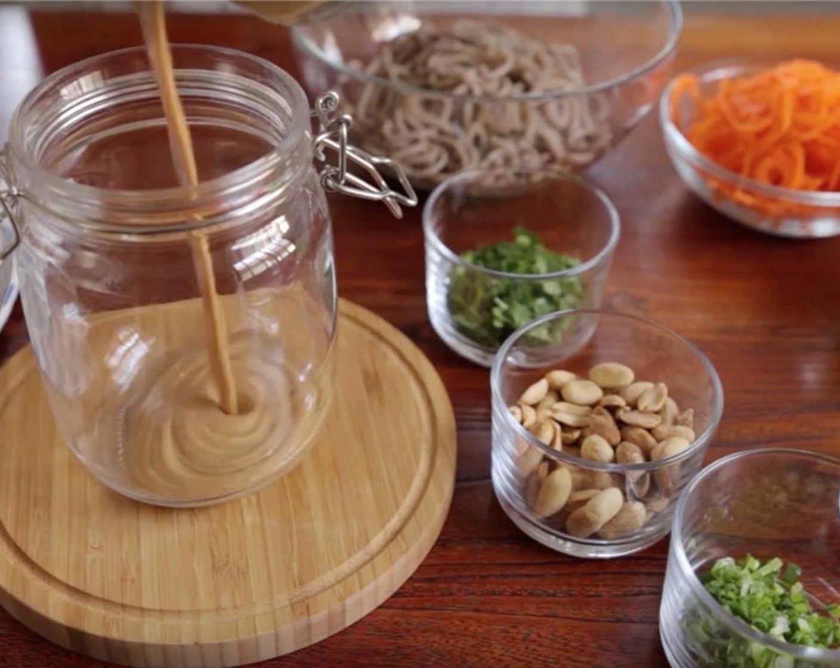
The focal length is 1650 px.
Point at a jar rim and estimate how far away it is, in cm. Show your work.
Position in the image: (167, 191)
Opposite edges: (8, 144), (308, 121)
Size in pixels = sqrt((308 - 8)^2 + (144 - 121)^2) = 301 px
Real size: about 8.9 cm
Depth = focal length * real size / size in pixels = 1650 * 8.9 / 301 = 48.8 cm
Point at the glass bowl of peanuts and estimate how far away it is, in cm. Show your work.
Position in the image: (598, 429)
Opposite edges: (561, 551), (633, 316)
Size in pixels = sqrt((633 - 561)^2 + (551 - 316)^2) = 246 px
Real size: about 8.2 cm
Depth = focal length * real size / size in pixels = 1650 * 8.2 / 246 = 55.0 cm
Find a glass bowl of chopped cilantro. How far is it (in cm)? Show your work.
Position in the image: (512, 256)
Opposite edges: (428, 306), (608, 199)
Size in pixels = sqrt((608 - 428)^2 + (306 - 199)^2) = 209 px
Real size: about 7.9 cm
Depth = focal length * real size / size in pixels = 1650 * 7.9 / 209 = 62.4 cm
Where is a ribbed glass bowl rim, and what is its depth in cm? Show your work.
Position in the image: (589, 463)
Opposite edges: (490, 380), (722, 409)
Size in pixels = sqrt((722 - 490)^2 + (409 - 380)^2) = 234 px
Real size: about 7.6 cm
Depth = focal length * real size / size in pixels = 1650 * 7.6 / 234 = 53.6 cm
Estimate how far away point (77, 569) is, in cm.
51.9
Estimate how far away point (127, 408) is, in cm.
54.8
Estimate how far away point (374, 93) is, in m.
0.670
